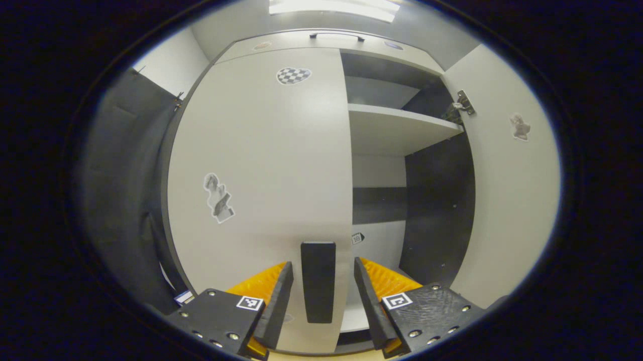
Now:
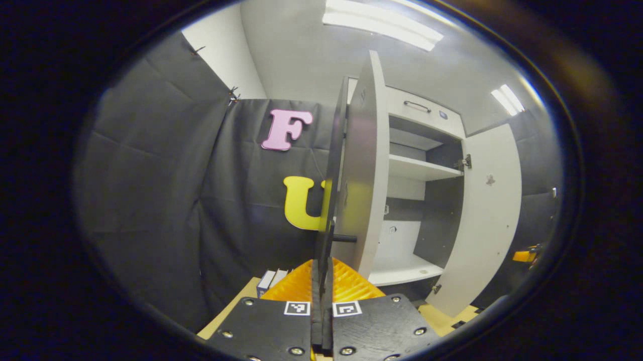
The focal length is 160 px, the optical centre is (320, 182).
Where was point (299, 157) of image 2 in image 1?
hidden
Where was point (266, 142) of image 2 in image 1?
hidden
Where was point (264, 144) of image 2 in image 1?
hidden
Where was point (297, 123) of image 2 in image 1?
hidden
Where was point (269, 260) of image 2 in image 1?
hidden
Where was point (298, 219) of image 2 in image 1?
hidden
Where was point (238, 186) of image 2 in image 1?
hidden
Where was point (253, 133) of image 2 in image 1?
hidden
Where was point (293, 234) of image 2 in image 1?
hidden
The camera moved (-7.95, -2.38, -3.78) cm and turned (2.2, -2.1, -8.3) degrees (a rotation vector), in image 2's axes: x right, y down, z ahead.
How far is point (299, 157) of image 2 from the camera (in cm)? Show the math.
Same point in image 1: hidden, so can't triangulate
Depth ≈ 73.0 cm
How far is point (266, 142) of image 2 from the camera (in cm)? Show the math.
Same point in image 1: hidden, so can't triangulate
Depth ≈ 74.8 cm
